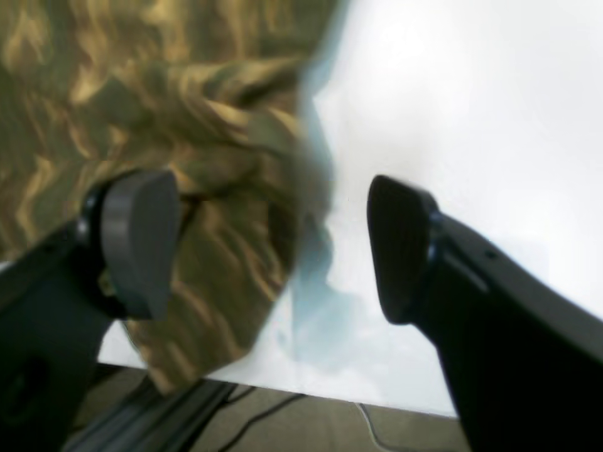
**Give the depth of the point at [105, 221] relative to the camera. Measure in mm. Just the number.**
69

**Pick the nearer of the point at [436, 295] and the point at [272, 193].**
point at [436, 295]

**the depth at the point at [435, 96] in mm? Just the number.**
169

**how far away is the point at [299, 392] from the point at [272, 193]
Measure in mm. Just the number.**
135

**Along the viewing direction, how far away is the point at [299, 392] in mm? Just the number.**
231

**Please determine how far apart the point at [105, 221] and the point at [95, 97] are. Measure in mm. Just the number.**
195

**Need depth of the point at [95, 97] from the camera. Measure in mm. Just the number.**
216

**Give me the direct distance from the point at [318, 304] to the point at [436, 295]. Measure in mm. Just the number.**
142

